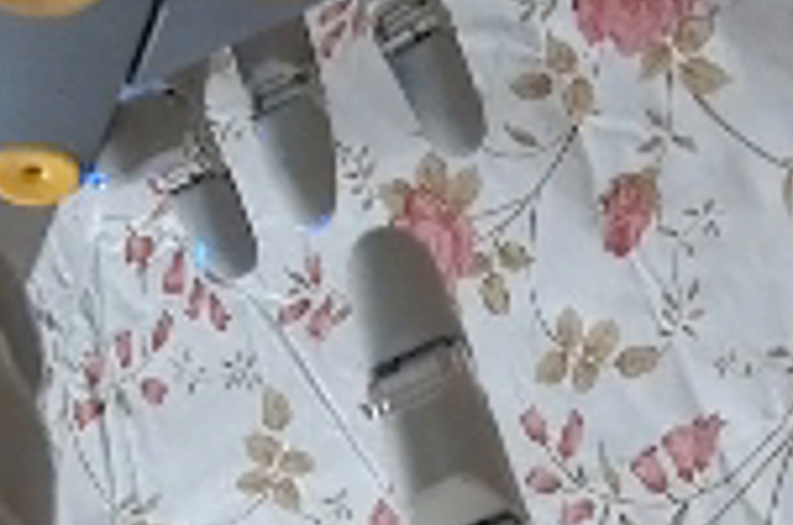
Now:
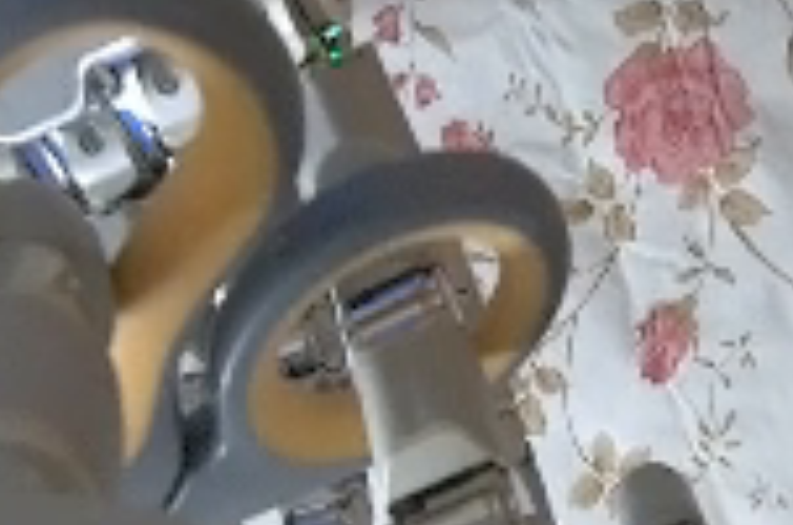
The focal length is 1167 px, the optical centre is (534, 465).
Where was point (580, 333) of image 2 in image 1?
[543, 208]
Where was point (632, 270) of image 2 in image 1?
[593, 143]
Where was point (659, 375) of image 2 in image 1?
[622, 246]
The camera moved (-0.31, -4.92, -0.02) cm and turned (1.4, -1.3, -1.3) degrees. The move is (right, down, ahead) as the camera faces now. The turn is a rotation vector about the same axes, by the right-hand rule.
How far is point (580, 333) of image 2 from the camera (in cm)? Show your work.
In image 1: (543, 208)
Lens distortion: small, but non-square pixels can throw off triangulation
Depth ≈ 67.5 cm
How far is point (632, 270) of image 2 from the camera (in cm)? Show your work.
In image 1: (593, 143)
Lens distortion: small, but non-square pixels can throw off triangulation
Depth ≈ 66.8 cm
